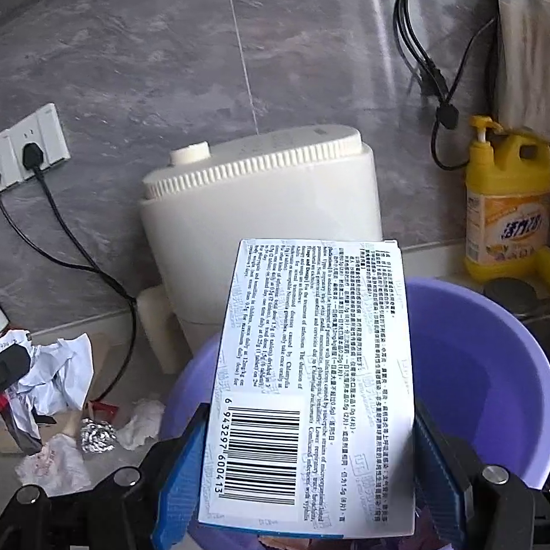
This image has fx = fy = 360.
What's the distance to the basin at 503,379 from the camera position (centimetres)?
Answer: 18 centimetres
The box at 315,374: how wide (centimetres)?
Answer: 6 centimetres
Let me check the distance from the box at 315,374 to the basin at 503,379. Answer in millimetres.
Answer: 128 millimetres
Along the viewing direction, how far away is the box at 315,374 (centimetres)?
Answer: 11 centimetres
